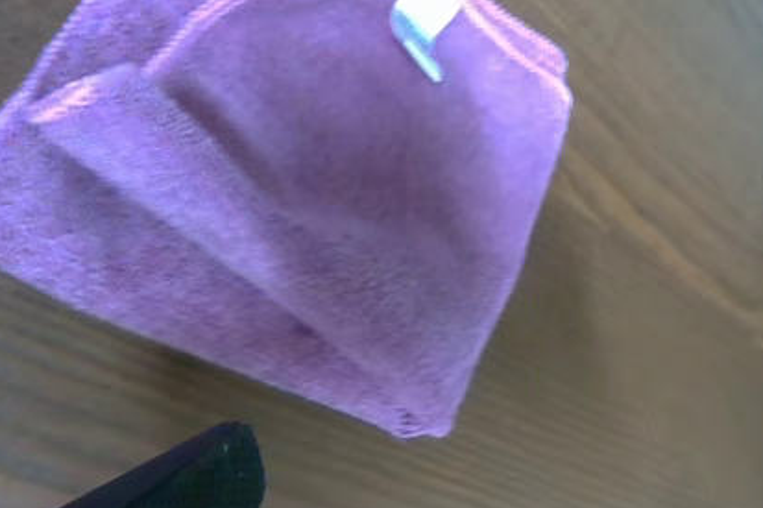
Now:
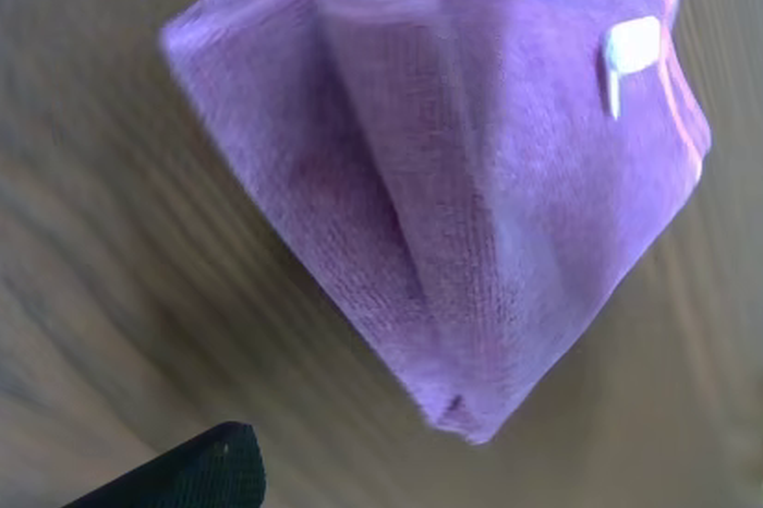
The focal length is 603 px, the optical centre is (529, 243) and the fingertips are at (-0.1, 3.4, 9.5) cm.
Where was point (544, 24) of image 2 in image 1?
[323, 30]
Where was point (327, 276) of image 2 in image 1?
[204, 350]
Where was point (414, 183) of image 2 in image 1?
[211, 236]
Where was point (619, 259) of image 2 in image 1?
[516, 208]
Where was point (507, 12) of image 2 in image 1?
[277, 36]
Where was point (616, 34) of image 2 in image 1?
[401, 5]
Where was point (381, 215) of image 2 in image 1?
[227, 274]
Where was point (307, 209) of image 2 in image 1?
[144, 302]
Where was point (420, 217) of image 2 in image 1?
[240, 263]
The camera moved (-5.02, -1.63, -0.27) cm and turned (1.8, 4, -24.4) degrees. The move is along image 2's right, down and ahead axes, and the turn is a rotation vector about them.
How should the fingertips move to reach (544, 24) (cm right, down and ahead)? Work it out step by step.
In image 1: (323, 30)
Lens distortion: small
Without the rotation = (323, 30) rotated by (-1.8, -4, 24.4) degrees = (384, -29)
Parallax in x = 384 - 544 = -160 px
Pixels from centre = 384 - 529 = -145 px
Depth = (focal length * move right - pixels from centre * move ahead) / parallax = (603 * (-5.02) - (-145) * (-0.27)) / (-160) = (-3027.06 - 39.15) / (-160) = -3066.21 / (-160) = 19.2 cm
Right of the camera = (x - centre x) * depth / focal length = (544 - 529) * 19.2 / 603 = 0.5 cm
Down from the camera = (y - centre y) * depth / focal length = (24 - 243) * 19.2 / 603 = -7.0 cm
Offset = (right, down, depth) - fingertips = (0.5, -7.0, 19.2) - (-0.1, 3.4, 9.5) = (0.6, -10.4, 9.7) cm
Between the fingers? no
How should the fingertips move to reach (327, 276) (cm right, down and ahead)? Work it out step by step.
In image 1: (204, 350)
Lens distortion: small
Without the rotation = (204, 350) rotated by (-1.8, -4, 24.4) degrees = (127, 214)
Parallax in x = 127 - 327 = -200 px
Pixels from centre = 127 - 529 = -402 px
Depth = (focal length * move right - pixels from centre * move ahead) / parallax = (603 * (-5.02) - (-402) * (-0.27)) / (-200) = (-3027.06 - 108.54) / (-200) = -3135.6 / (-200) = 15.7 cm
Right of the camera = (x - centre x) * depth / focal length = (327 - 529) * 15.7 / 603 = -5.3 cm
Down from the camera = (y - centre y) * depth / focal length = (276 - 243) * 15.7 / 603 = 0.9 cm
Offset = (right, down, depth) - fingertips = (-5.3, 0.9, 15.7) - (-0.1, 3.4, 9.5) = (-5.2, -2.5, 6.2) cm
Between the fingers? no
